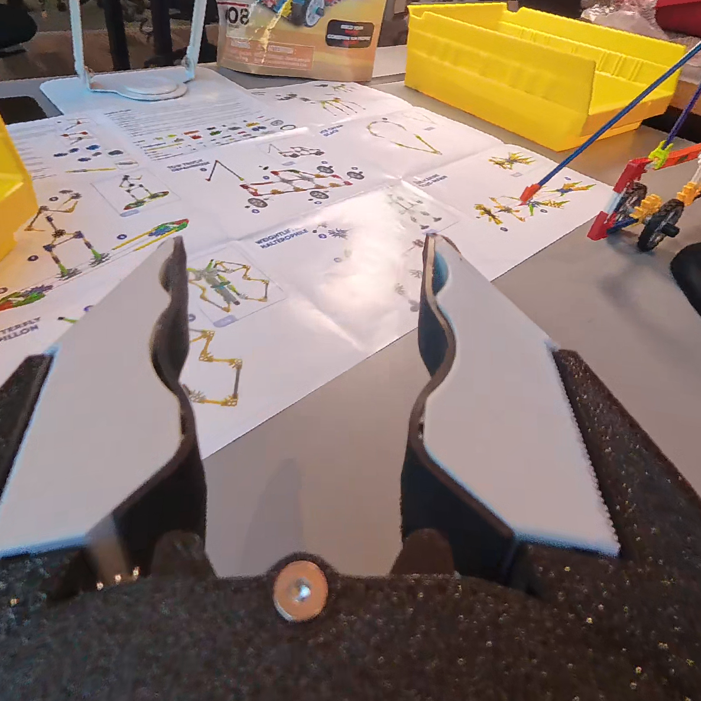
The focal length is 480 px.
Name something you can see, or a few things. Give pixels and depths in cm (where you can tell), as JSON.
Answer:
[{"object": "unfolded instruction sheet", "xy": [299, 189], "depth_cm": 41.4}, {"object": "model", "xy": [693, 177]}, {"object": "document stand", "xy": [127, 84], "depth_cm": 53.0}]

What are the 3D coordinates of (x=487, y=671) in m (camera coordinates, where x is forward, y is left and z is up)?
(0.052, -0.013, -0.030)

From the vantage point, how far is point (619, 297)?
0.363 metres

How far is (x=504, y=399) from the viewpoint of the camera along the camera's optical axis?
85 millimetres

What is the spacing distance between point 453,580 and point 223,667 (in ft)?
0.085

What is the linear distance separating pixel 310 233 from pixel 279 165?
0.405ft

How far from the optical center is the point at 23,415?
0.075 metres

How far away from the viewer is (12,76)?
2.307m

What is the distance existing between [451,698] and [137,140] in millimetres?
512

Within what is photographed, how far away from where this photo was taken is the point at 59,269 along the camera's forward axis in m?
0.297

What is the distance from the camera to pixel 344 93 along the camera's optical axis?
0.613 meters

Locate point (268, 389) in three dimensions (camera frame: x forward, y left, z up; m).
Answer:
(0.257, 0.046, -0.019)

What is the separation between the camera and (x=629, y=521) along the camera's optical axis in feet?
0.230

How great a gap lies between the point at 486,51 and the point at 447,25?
68 millimetres

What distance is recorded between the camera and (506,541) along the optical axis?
0.068 m
